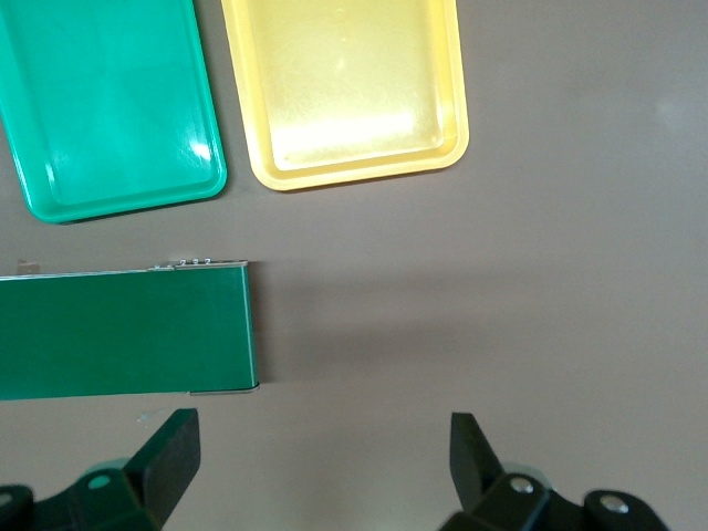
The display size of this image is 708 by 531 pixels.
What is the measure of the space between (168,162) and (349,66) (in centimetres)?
25.3

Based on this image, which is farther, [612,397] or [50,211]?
[612,397]

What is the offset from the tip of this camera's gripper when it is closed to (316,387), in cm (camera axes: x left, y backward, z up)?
(4.4, -42.2, -10.5)

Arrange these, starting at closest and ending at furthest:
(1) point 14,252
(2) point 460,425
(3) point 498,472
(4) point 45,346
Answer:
(3) point 498,472 → (2) point 460,425 → (4) point 45,346 → (1) point 14,252

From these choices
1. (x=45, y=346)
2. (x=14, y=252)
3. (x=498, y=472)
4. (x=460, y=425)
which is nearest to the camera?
(x=498, y=472)

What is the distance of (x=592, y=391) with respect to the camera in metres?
0.586

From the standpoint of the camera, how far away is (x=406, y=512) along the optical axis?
61.8 centimetres

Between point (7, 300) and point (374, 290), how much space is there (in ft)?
1.432

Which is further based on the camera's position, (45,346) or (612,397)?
(612,397)

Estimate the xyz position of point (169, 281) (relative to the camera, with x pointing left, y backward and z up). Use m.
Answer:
(0.216, -0.493, -0.017)

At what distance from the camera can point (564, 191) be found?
0.542 meters

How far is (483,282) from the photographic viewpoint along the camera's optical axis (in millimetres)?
561

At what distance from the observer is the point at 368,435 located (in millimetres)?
597

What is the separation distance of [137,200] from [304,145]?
219mm

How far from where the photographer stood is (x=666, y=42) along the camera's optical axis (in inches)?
20.21

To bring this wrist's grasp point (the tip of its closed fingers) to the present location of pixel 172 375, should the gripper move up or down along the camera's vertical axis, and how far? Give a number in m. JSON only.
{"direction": "down", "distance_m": 0.070}

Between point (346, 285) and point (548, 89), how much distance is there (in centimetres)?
35.0

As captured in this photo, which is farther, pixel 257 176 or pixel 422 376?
pixel 422 376

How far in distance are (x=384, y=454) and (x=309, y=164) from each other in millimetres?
411

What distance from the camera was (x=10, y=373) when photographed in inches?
20.00

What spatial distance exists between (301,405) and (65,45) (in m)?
0.541

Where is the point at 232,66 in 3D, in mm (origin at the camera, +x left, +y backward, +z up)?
(151, -517, 244)

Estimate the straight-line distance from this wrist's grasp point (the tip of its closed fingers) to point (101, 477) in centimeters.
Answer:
7.8

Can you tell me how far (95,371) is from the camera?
508 mm

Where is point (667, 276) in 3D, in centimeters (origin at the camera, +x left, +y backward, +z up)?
(-41.0, -56.0, -1.2)

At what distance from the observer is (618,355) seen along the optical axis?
578 mm

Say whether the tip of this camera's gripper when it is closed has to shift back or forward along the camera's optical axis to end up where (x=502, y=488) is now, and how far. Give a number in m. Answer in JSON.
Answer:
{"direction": "back", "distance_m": 0.060}
